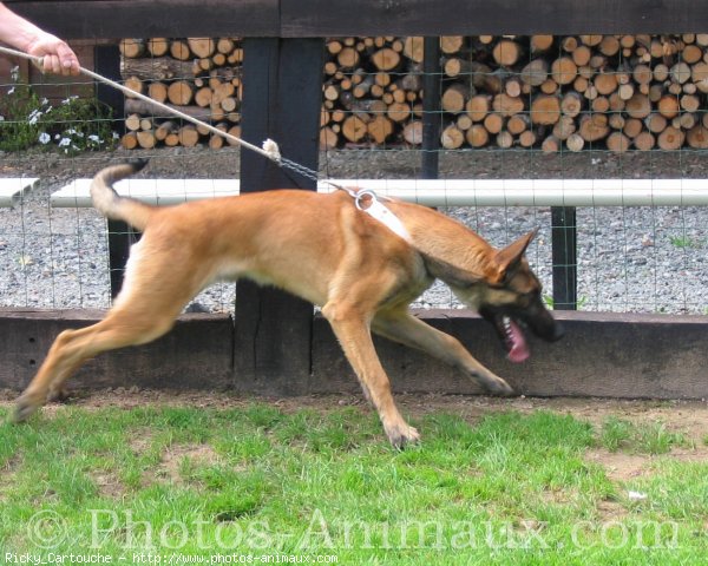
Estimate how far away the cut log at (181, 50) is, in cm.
1123.4
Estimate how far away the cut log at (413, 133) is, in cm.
1101.6
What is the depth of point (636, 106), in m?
10.445
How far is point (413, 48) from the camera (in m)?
10.781
